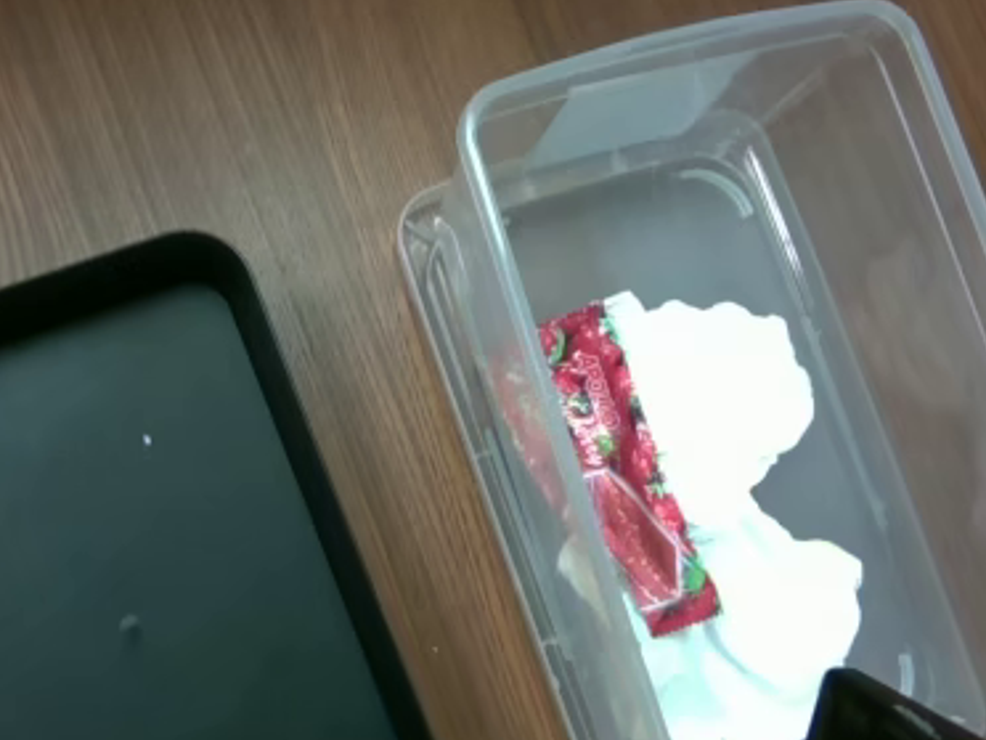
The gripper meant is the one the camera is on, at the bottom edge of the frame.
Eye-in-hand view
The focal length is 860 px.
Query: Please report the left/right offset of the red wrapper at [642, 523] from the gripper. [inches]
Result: right 4
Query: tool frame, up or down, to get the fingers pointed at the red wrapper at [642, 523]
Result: down
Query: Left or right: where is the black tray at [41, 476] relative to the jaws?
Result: left
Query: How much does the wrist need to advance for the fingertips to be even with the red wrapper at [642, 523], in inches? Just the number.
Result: 9
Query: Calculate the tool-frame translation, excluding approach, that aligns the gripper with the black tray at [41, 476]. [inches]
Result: left 6, down 4
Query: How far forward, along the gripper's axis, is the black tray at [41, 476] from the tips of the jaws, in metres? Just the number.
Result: 0.23
